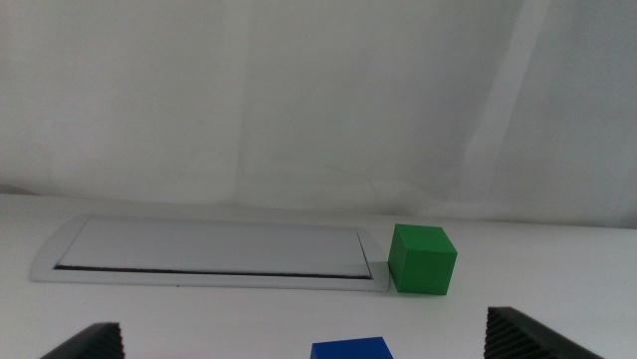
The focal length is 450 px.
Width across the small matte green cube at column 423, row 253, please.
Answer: 6 centimeters
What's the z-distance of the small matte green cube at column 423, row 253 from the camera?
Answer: 42 centimeters
